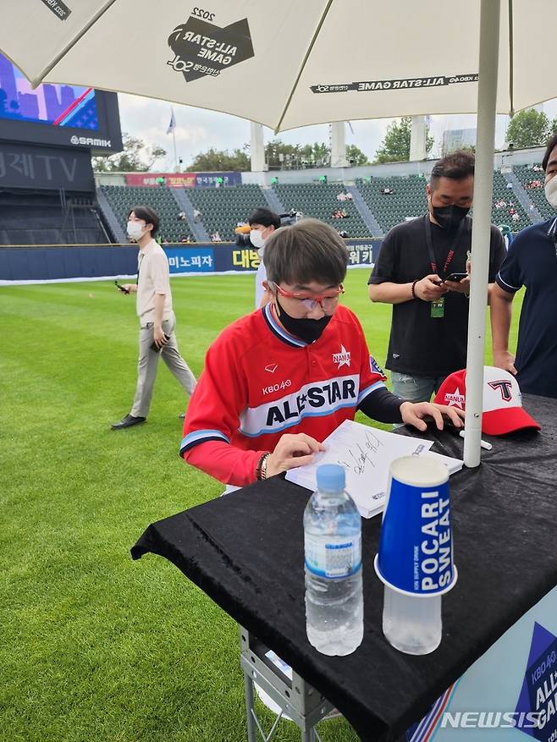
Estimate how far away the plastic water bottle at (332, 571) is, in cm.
92.8
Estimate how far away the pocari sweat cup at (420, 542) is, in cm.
85.7
